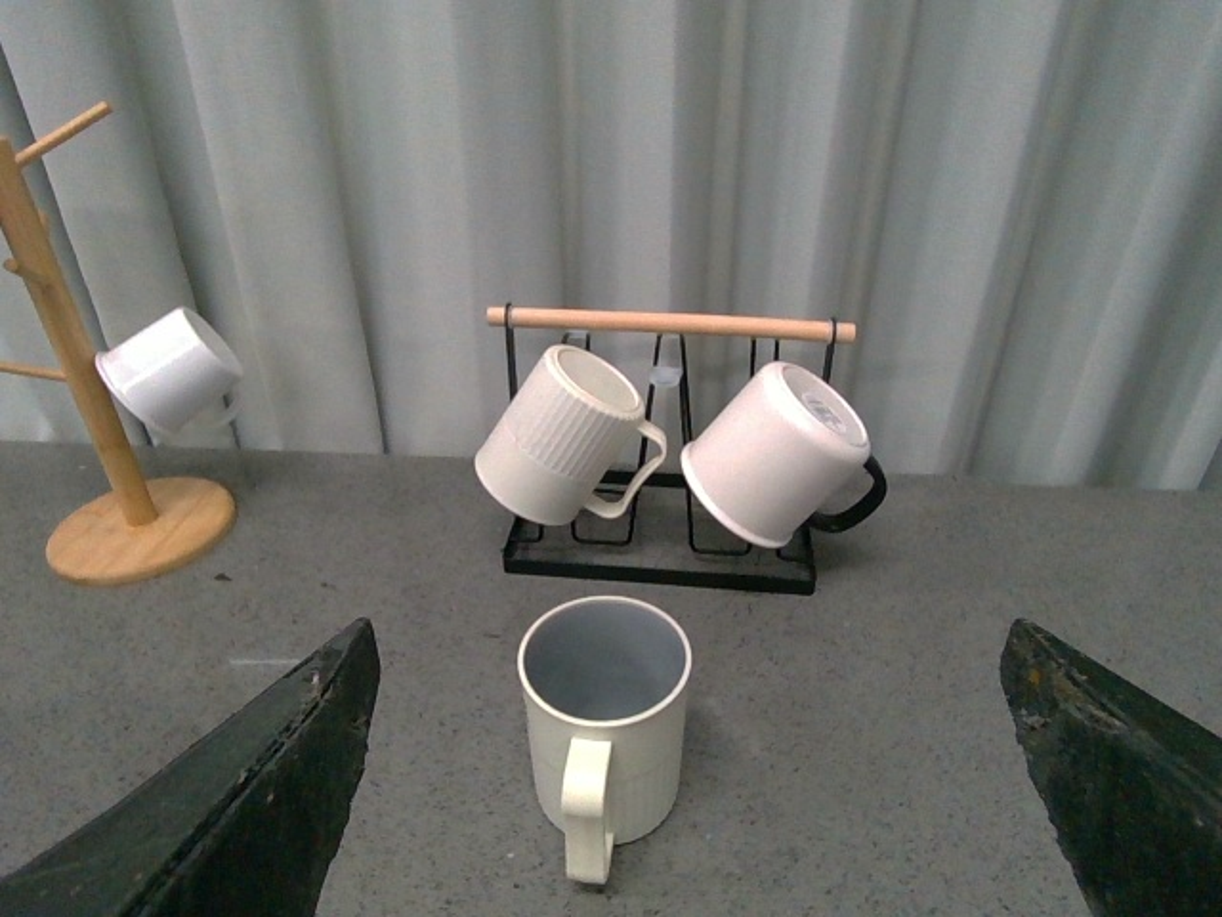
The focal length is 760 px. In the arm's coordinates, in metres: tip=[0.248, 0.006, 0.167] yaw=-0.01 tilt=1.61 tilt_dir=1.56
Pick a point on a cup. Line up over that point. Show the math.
Cup: pixel (604, 660)
Where the gripper would land: below the picture
Error right in the picture: about -0.019 m
Error up in the picture: about 0.239 m
Picture right, in the arm's axes = (cos(yaw), sin(yaw)) = (cos(-0.01), sin(-0.01)) = (1.000, -0.010)
Picture up, in the arm's axes = (-sin(yaw), cos(yaw)) = (0.010, 1.000)
Move = error right * picture right + error up * picture up = -0.019 * (1.000, -0.010) + 0.239 * (0.010, 1.000) = (-0.017, 0.239) m
Target = tip + move = (0.248, 0.006) + (-0.017, 0.239) = (0.231, 0.245) m
Distance to move = sqrt((-0.017)^2 + 0.239^2) = 0.240 m
Lined up to begin with (within 0.02 m)? 0.240 >= 0.02, so no
